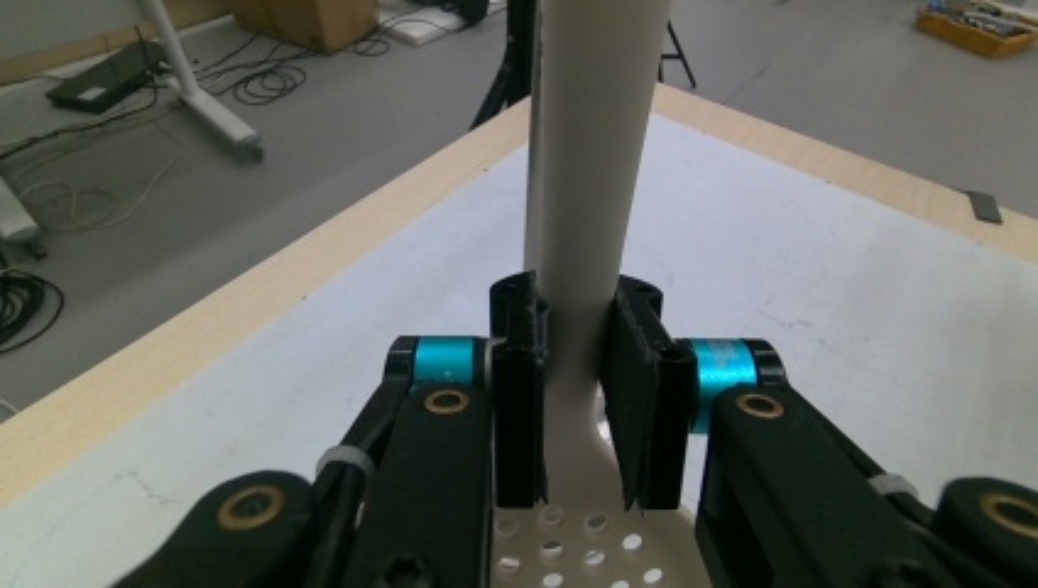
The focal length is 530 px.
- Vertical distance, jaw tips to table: 8 in
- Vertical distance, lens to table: 12 in
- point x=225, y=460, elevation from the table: 0 in
